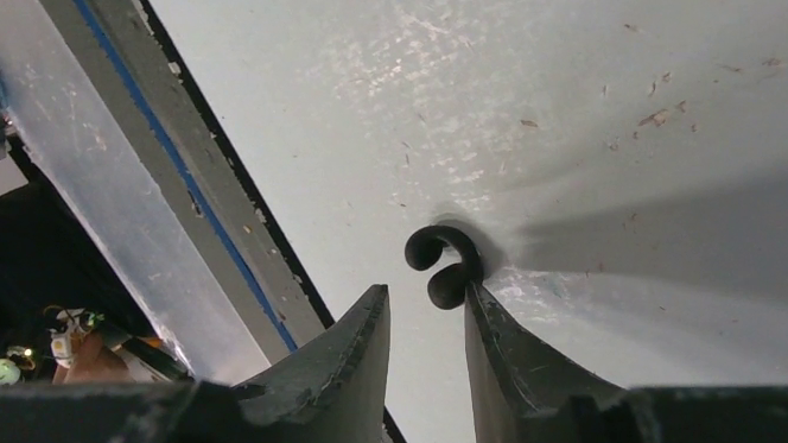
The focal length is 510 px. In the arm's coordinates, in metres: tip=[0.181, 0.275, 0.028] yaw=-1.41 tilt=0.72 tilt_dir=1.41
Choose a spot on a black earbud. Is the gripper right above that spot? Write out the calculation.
Black earbud: at (433, 238)
Where the gripper would land: (456, 268)
Offset right in the picture ≈ -0.010 m
Offset up in the picture ≈ 0.006 m
Picture right, in the arm's axes = (cos(yaw), sin(yaw)) = (cos(-1.41), sin(-1.41)) = (0.160, -0.987)
Picture up, in the arm's axes = (-sin(yaw), cos(yaw)) = (0.987, 0.160)
Move = offset right × picture right + offset up × picture up = -0.010 × (0.160, -0.987) + 0.006 × (0.987, 0.160) = (0.004, 0.011) m
Goal = tip + move = (0.181, 0.275) + (0.004, 0.011) = (0.185, 0.286) m
Distance to move = √(0.004² + 0.011²) = 0.012 m
Lined up (within 0.02 m)? 0.012 < 0.02, so yes
